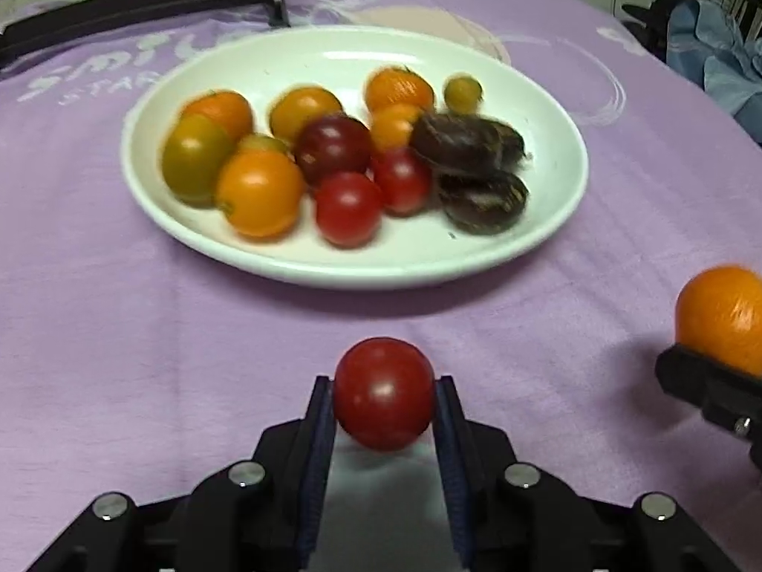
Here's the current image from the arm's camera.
**Question:** Set the gripper width for the red cherry tomato near [383, 393]: how wide is it? Reply in plain English.
**Answer:** About 0.026 meters across.

**Question:** Next, the distance between the purple cloth near [10, 336] and the red cherry tomato near [383, 393]. Reply in plain English.
**Answer:** They're about 0.175 meters apart.

**Question:** How do the red cherry tomato near [383, 393] and the white plate near [560, 173] compare, which is closer to the camera? Reply in plain English.
**Answer:** The red cherry tomato.

**Question:** Range to the purple cloth near [10, 336]? Reply in plain English.
**Answer:** Around 0.156 meters.

